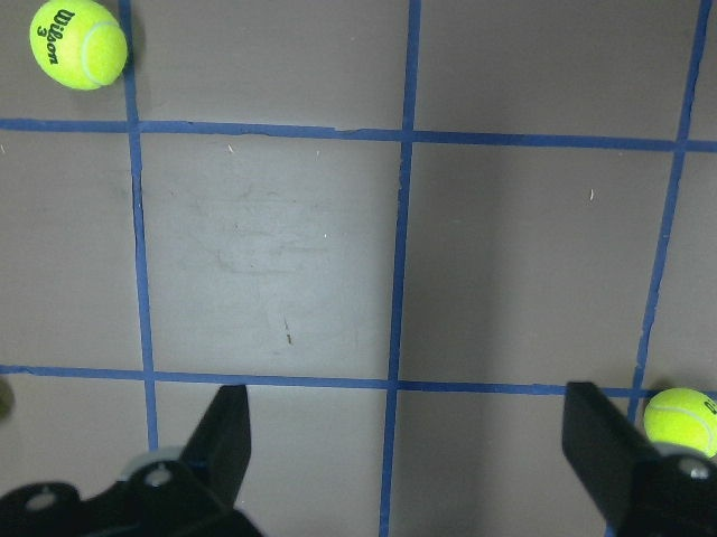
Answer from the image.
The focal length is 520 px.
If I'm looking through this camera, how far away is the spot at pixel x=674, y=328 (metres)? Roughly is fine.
0.50 metres.

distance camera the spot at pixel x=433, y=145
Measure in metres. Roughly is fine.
0.46 metres.

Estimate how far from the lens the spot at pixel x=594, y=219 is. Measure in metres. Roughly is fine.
0.47 metres.

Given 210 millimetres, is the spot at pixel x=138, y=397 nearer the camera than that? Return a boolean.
False

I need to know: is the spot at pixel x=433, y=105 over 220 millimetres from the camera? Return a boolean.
True

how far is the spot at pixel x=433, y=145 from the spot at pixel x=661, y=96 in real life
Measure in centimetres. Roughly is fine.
20 centimetres.

